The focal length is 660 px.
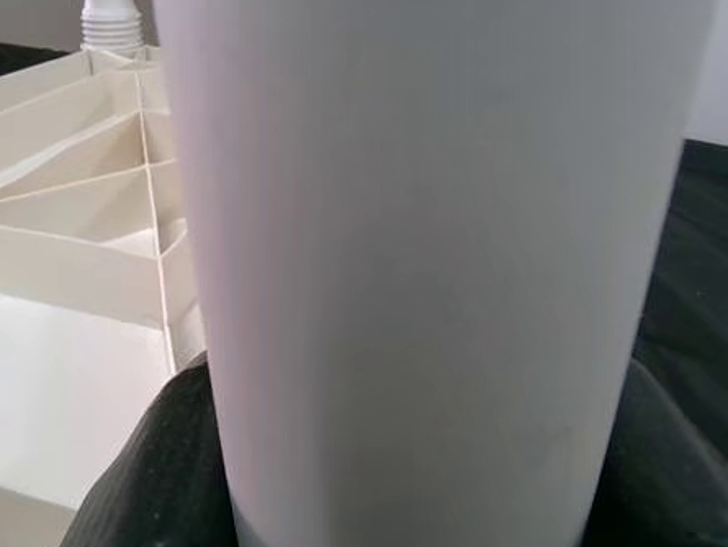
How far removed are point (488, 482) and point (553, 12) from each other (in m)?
0.035

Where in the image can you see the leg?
(431, 231)

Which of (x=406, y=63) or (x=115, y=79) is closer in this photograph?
(x=406, y=63)

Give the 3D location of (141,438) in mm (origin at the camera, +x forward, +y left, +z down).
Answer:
(65, 22, 16)

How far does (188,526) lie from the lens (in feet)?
0.180

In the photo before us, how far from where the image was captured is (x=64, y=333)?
0.783 feet

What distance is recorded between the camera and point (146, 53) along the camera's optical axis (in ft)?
1.680

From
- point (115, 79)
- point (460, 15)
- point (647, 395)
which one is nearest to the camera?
point (460, 15)

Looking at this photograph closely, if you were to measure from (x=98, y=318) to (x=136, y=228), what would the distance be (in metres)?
0.098

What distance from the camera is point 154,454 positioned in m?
0.062

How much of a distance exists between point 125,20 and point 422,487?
521 mm

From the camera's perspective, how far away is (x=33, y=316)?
0.246 m

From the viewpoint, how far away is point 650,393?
6.7 cm

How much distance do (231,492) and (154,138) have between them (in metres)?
0.397

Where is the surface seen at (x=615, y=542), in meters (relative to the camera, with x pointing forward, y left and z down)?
(0.059, -0.022, 0.024)

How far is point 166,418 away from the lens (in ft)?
0.218

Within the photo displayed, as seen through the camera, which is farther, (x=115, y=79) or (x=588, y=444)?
(x=115, y=79)

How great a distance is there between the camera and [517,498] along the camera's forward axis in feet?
0.177
